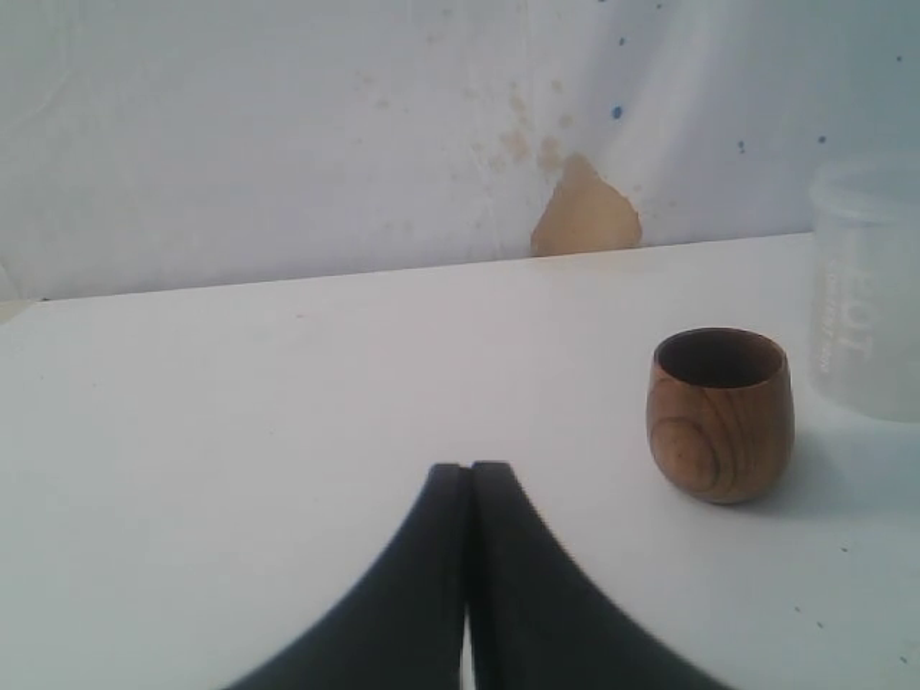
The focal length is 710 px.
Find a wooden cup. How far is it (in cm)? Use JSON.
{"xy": [719, 414], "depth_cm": 34.8}
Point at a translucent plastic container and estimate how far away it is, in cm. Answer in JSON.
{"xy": [867, 288], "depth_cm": 40.6}
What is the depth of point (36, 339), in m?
0.694
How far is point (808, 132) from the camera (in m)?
0.619
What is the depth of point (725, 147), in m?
0.635
